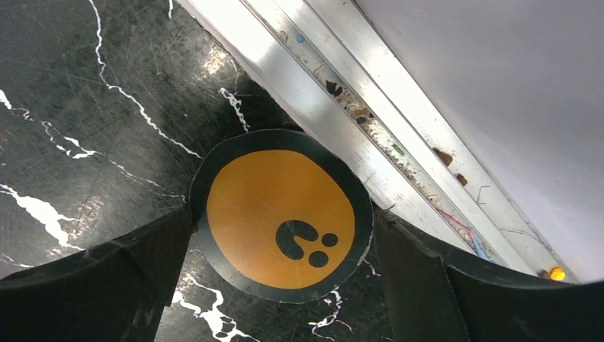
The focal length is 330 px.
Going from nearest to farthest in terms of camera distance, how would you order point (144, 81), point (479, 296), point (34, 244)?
point (479, 296) → point (144, 81) → point (34, 244)

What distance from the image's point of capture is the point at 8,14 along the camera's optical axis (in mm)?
116

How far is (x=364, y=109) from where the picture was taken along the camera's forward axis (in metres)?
0.16

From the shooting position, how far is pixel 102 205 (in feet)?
0.48

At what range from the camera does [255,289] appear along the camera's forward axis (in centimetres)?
16.6

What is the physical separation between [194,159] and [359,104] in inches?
3.15

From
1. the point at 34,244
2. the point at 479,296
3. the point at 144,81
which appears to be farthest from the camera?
the point at 34,244

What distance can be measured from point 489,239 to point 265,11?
0.575 feet

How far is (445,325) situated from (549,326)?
3.1 cm

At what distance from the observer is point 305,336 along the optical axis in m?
0.19

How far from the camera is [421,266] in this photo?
9.3cm

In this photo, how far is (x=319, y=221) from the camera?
15.1 cm

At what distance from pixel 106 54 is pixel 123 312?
0.09 metres

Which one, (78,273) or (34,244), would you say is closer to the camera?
(78,273)

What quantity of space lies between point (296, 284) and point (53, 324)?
115 millimetres

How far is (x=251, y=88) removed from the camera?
0.435ft

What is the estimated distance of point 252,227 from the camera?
15.2cm

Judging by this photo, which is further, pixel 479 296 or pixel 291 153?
pixel 291 153

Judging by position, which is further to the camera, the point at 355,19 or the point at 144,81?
the point at 355,19

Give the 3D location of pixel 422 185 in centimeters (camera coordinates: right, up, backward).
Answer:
(6.6, -0.8, -18.1)

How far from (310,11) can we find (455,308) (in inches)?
4.78

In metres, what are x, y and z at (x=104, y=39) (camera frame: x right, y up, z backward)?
(-0.074, 0.049, -0.121)

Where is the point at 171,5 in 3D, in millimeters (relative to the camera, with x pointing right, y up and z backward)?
(-47, 60, -119)
